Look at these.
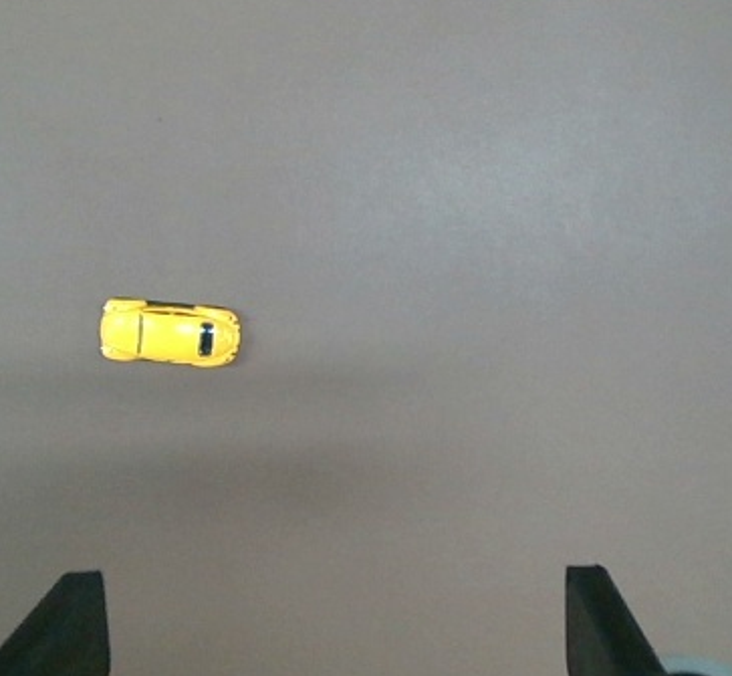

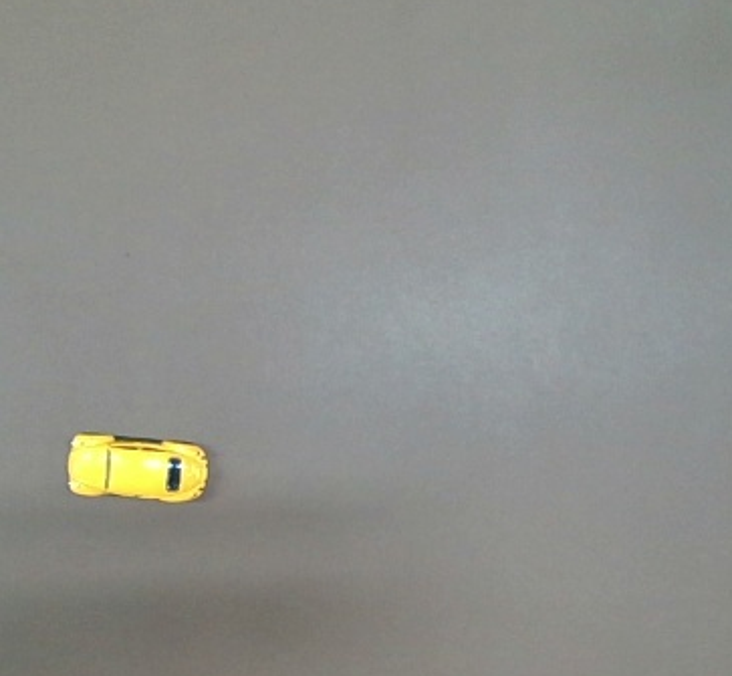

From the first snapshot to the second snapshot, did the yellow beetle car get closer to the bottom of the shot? yes
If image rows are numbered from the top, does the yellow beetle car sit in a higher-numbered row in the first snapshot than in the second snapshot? no
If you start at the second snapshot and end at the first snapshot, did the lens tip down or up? down
